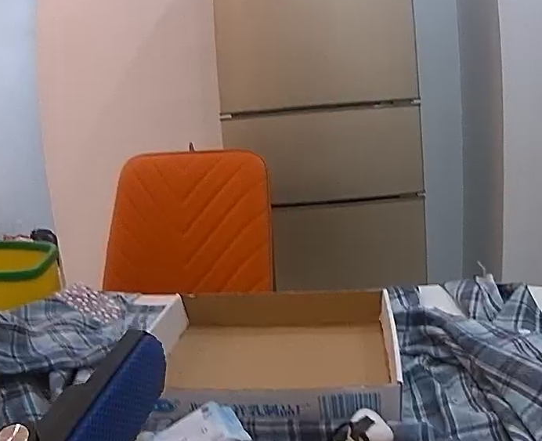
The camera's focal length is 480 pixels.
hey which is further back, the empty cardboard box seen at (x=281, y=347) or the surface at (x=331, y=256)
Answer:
the surface at (x=331, y=256)
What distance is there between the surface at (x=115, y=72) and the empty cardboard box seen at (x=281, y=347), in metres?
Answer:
1.56 m
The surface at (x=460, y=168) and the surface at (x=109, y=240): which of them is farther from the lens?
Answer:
the surface at (x=460, y=168)
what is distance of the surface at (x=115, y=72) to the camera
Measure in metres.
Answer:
1.74 m
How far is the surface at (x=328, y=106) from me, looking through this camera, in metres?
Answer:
1.18 m
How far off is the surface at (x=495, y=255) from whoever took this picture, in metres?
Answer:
1.37 m
